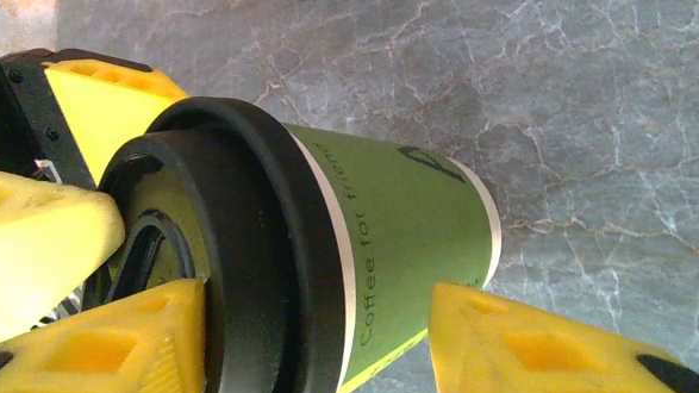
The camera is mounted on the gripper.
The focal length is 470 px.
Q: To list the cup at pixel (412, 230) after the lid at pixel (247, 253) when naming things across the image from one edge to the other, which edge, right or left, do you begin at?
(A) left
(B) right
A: (A) left
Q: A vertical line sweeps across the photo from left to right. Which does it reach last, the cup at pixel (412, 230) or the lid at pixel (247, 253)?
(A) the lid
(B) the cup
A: (B) the cup
